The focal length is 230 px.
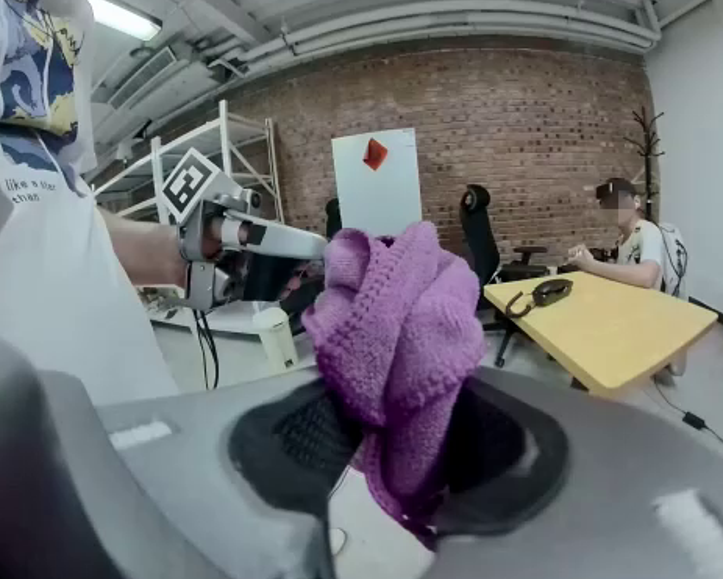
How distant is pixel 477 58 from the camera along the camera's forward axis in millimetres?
1230

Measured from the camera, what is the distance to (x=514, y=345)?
5.024 feet

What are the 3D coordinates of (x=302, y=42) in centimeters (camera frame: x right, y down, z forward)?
(-59.6, -198.8, 132.0)

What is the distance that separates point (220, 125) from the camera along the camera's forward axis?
1.387 m

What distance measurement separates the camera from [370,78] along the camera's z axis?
1.545 m

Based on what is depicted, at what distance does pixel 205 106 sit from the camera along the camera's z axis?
6.570 feet

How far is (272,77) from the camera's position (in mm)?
1727

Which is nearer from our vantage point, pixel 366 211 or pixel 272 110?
pixel 366 211

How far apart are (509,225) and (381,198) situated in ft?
4.004

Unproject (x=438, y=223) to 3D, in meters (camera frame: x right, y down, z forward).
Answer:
(0.660, -0.563, 1.904)

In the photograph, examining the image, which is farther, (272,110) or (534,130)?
(272,110)

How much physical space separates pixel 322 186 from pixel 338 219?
1.295ft

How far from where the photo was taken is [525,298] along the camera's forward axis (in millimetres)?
688

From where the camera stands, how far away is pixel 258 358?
1.956 m

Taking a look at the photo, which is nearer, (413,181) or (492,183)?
(413,181)

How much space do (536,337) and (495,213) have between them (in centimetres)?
158.0

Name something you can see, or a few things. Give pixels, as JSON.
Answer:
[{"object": "purple cloth", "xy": [398, 320]}]

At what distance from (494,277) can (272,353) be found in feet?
5.567
